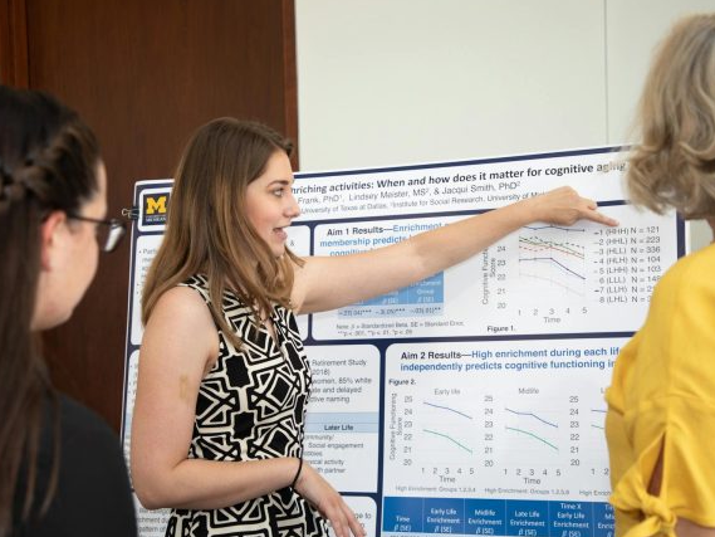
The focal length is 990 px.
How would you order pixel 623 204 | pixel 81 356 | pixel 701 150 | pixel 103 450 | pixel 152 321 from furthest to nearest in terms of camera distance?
pixel 81 356 → pixel 623 204 → pixel 152 321 → pixel 701 150 → pixel 103 450

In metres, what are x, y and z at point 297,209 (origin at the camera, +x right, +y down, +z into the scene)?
(-0.12, -0.12, 1.97)

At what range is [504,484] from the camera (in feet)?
6.86

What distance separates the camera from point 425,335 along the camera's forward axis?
2210mm

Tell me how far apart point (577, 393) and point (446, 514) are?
38cm

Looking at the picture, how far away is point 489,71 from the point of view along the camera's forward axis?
293 cm

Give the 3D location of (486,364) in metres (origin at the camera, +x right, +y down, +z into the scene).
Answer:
(0.28, 0.21, 2.15)

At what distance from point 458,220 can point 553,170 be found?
0.23 m

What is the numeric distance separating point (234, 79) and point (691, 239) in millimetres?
1624

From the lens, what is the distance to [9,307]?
0.89m

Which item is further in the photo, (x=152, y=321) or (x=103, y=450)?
(x=152, y=321)

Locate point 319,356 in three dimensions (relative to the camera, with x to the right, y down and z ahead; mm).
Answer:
(-87, 204, 2296)

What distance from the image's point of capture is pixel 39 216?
36.4 inches

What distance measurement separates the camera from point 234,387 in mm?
1770

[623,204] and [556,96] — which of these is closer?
[623,204]

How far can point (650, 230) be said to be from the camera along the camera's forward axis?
2071 millimetres

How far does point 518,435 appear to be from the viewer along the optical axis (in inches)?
82.7

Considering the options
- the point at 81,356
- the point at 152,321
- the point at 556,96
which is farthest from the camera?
the point at 81,356

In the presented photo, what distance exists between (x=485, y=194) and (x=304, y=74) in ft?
3.71

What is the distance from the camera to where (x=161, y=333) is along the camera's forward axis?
1.74 m

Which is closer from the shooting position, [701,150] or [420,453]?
[701,150]

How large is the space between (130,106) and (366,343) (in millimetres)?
1767

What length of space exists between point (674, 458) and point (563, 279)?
992mm
